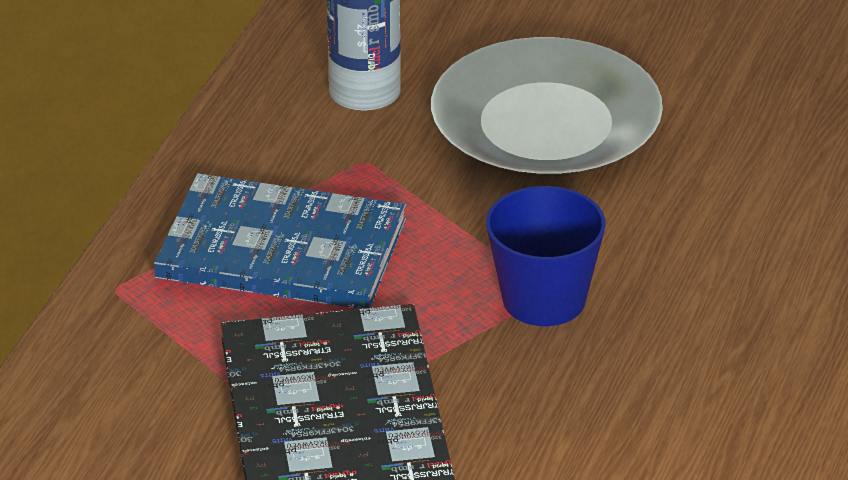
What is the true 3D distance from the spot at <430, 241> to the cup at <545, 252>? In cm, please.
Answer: 10
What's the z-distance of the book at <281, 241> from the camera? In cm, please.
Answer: 301
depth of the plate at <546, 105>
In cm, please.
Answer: 317
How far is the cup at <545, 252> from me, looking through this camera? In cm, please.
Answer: 299
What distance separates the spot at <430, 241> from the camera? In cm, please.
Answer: 303
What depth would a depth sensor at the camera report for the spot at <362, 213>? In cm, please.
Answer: 304
